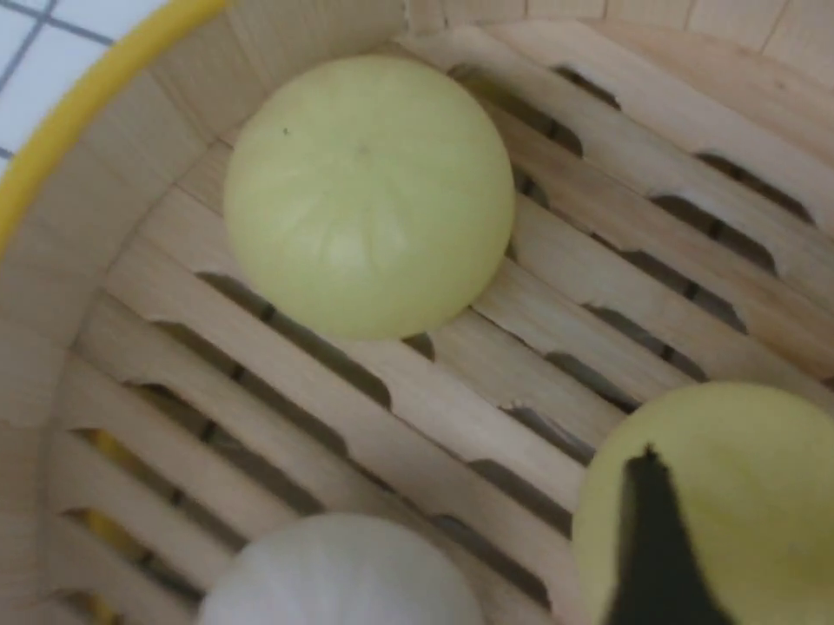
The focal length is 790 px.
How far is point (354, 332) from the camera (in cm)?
15.7
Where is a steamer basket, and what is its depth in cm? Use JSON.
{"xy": [143, 422], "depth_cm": 17.6}
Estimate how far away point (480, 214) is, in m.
0.16
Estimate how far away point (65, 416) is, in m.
0.17
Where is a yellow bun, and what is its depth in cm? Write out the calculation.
Pixel: (371, 194)
Opposite edges: (229, 231), (510, 166)
Size in the image = sqrt((510 - 229)^2 + (231 - 166)^2) = 288 px
True size ≈ 5.8 cm
Distance = focal length * true size / size in the image = 790 * 5.8 / 288 = 15.9 cm
